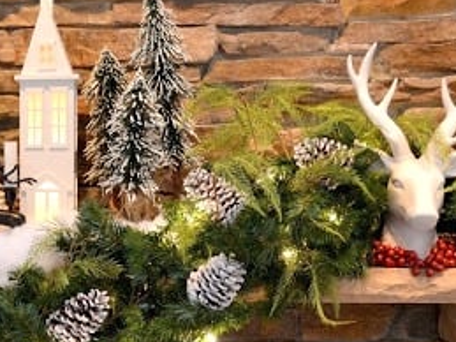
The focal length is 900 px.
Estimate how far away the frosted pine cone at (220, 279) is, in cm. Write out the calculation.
Edge pixels: (186, 282), (244, 282)
Real size ≈ 9.8 cm
Apparent size = 244 - 186 = 58 px
Depth = focal length * real size / apparent size = 900 * 9.8 / 58 = 152.1 cm
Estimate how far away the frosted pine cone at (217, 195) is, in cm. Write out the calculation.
Edge pixels: (187, 173), (239, 213)
Real size ≈ 11.4 cm
Apparent size = sqrt((239 - 187)^2 + (213 - 173)^2) = 66 px
Depth = focal length * real size / apparent size = 900 * 11.4 / 66 = 155.5 cm
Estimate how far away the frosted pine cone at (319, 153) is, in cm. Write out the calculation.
Edge pixels: (291, 156), (354, 151)
Real size ≈ 11.6 cm
Apparent size = sqrt((354 - 291)^2 + (156 - 151)^2) = 63 px
Depth = focal length * real size / apparent size = 900 * 11.6 / 63 = 165.7 cm
